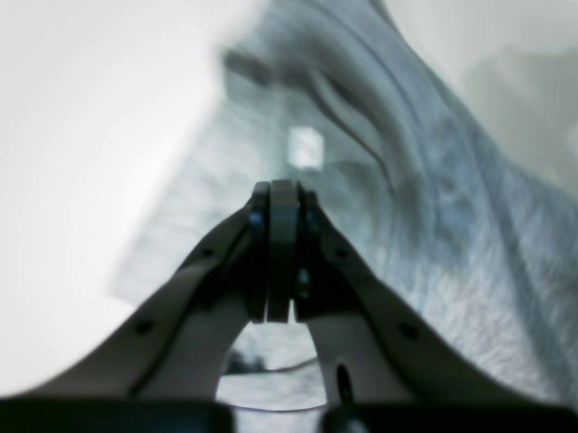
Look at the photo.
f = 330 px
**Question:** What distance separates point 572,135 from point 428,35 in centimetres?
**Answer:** The distance is about 7.5 centimeters.

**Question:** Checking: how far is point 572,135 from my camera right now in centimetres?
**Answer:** Roughly 14.0 centimeters.

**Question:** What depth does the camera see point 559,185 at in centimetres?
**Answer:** 14.5 centimeters from the camera.

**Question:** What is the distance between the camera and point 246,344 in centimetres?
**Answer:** I'd say 18.6 centimeters.

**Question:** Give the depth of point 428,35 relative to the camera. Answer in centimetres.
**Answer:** The camera is 14.2 centimeters from point 428,35.

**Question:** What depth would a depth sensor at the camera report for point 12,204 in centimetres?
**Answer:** I'd say 19.6 centimeters.

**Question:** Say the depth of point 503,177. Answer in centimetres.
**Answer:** About 14.7 centimeters from the camera.

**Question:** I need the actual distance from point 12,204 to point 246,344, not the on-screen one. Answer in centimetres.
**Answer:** I get 16.7 centimeters.

